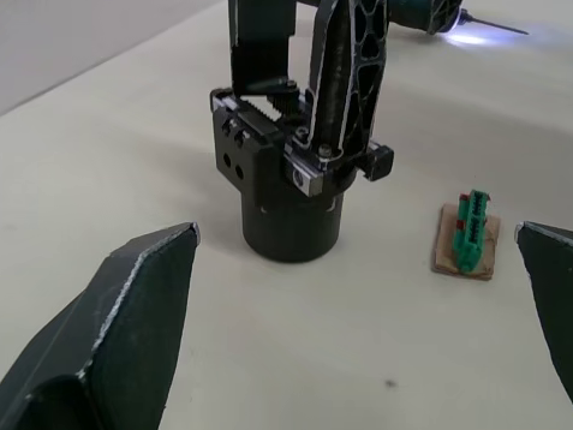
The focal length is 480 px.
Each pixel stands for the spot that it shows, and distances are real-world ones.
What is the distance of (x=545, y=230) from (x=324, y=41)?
0.319 ft

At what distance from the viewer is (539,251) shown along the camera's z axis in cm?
9.0

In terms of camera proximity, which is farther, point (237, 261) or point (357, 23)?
point (237, 261)

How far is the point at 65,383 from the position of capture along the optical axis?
0.059 m

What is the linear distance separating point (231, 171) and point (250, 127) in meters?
0.023

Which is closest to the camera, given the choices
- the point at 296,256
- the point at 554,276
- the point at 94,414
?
the point at 94,414

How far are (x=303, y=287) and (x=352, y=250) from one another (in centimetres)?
3.4

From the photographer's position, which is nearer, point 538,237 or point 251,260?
point 538,237

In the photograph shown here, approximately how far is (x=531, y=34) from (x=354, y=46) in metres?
0.424

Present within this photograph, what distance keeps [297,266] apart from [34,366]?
161 mm

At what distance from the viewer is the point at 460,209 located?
0.761ft

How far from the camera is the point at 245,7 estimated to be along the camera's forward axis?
19.2 cm

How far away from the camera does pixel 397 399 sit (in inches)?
6.27

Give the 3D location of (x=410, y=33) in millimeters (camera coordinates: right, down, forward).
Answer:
(125, -184, 468)

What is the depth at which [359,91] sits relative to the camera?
0.553 feet

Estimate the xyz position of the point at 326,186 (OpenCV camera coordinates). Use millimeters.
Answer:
(16, -11, 184)

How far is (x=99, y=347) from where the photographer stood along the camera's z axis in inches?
2.46

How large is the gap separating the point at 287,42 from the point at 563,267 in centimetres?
16.3

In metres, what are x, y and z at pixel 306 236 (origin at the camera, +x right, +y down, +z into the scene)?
(0.009, 0.009, 0.210)

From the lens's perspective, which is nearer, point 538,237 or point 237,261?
point 538,237

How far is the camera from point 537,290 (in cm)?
9.0

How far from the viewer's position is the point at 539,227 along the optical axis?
0.305 feet

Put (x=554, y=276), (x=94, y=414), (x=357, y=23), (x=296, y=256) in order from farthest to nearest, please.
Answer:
(x=296, y=256) > (x=357, y=23) > (x=554, y=276) > (x=94, y=414)
